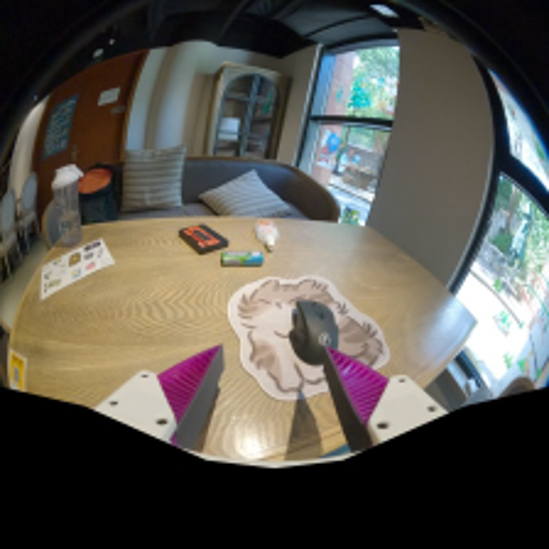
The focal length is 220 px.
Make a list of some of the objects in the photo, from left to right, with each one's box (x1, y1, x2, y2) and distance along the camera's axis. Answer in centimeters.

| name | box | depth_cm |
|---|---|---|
| brown leather sofa | [118, 157, 341, 223] | 146.2 |
| striped pillow | [120, 147, 186, 213] | 108.4 |
| black orange cassette | [179, 225, 228, 255] | 48.0 |
| striped pillow | [199, 169, 292, 218] | 130.0 |
| wooden display cabinet | [206, 64, 289, 159] | 182.9 |
| green battery | [221, 252, 262, 267] | 43.2 |
| white plastic bottle | [255, 218, 279, 252] | 57.2 |
| black computer mouse | [289, 299, 338, 365] | 28.1 |

